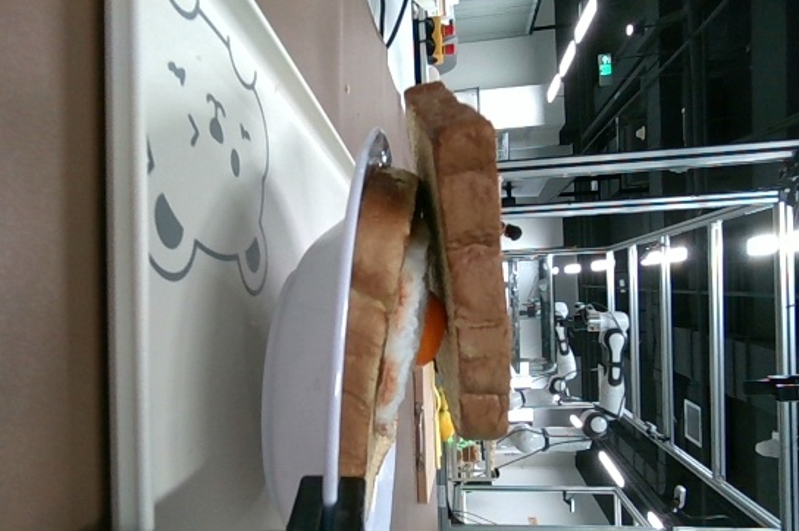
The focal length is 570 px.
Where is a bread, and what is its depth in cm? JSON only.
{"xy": [453, 138], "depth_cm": 16.5}
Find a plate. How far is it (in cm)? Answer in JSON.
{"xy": [301, 382], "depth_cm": 17.8}
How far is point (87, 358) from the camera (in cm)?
13.5
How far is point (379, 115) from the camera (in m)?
0.678
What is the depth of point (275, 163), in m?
0.275
